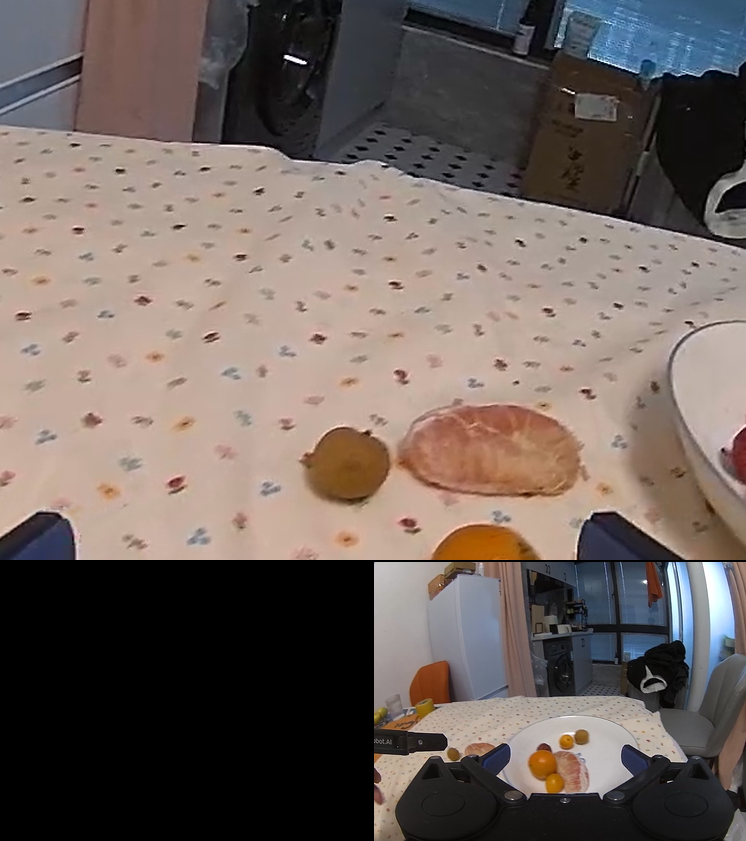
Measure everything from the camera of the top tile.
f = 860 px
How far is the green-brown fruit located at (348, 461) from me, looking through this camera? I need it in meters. 0.298 m
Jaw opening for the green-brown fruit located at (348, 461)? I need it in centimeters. 2.8 cm
